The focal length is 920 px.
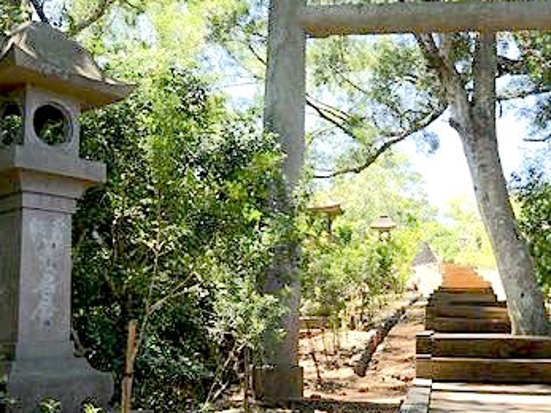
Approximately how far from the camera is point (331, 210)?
15082 millimetres

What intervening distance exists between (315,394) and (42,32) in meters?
4.72

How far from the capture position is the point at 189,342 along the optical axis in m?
7.02

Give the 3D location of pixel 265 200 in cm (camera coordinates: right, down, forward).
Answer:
(-7, -4, 714)

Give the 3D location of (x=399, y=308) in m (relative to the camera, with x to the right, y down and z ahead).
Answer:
(2.51, 2.08, 18.63)

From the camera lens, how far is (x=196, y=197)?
18.0 ft

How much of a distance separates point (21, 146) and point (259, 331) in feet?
6.29

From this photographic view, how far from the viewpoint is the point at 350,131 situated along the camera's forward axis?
12783mm

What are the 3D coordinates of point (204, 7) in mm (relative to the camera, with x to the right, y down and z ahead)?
(-983, -2756, 12793)

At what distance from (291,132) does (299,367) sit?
6.60ft

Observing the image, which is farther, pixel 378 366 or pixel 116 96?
pixel 378 366

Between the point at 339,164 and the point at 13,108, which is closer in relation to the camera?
the point at 13,108

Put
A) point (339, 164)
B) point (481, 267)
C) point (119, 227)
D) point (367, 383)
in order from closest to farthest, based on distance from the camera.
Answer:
point (119, 227) < point (367, 383) < point (339, 164) < point (481, 267)

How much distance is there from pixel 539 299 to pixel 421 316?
25.0 feet

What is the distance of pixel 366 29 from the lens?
812 cm

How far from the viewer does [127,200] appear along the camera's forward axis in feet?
21.2

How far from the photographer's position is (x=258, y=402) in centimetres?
769

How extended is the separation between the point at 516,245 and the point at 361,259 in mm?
5345

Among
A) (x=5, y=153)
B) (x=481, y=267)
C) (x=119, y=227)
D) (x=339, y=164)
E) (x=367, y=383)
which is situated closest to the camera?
(x=5, y=153)

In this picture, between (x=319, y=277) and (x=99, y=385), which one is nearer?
(x=99, y=385)

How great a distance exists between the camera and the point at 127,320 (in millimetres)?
6594

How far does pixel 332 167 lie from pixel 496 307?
134 inches

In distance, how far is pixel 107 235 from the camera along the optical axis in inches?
269
